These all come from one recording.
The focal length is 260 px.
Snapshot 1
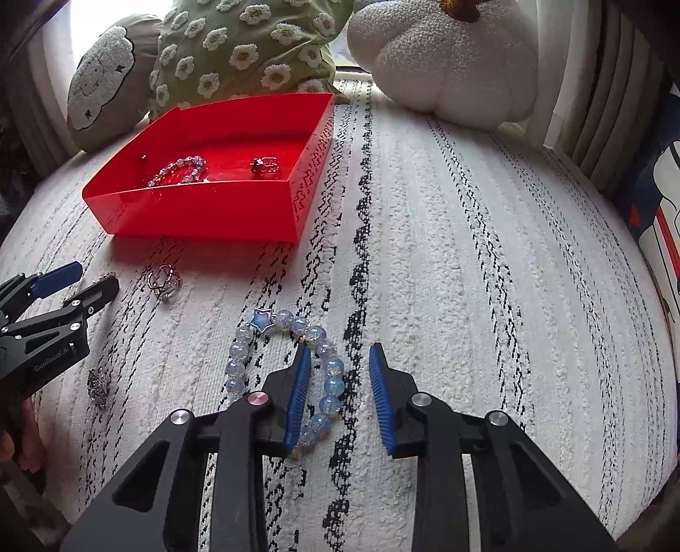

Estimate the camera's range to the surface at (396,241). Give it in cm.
18 cm
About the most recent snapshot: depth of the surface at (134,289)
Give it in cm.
15 cm
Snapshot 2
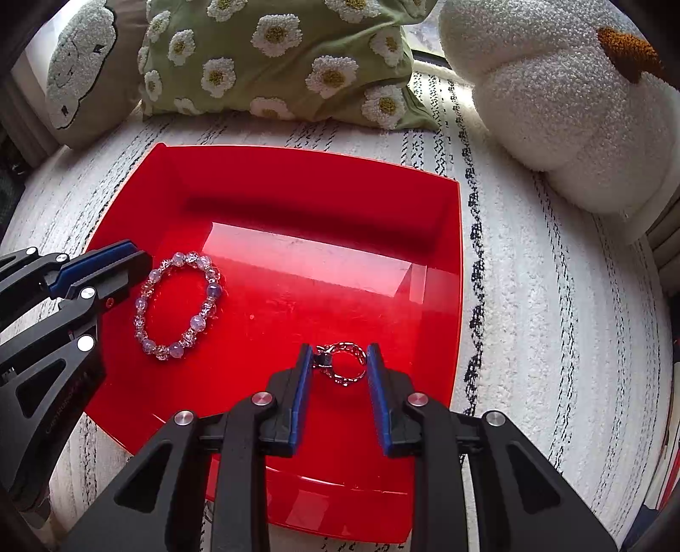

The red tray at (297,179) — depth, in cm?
15 cm
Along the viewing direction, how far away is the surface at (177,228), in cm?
17 cm
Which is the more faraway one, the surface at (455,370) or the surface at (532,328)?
the surface at (532,328)
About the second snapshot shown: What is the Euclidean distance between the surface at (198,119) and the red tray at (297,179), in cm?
22 cm
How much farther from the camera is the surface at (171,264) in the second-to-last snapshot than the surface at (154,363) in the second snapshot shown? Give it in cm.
3 cm
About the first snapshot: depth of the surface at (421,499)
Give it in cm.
4 cm
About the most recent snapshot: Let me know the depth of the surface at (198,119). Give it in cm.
24 cm
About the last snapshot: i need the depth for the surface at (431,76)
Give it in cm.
29 cm
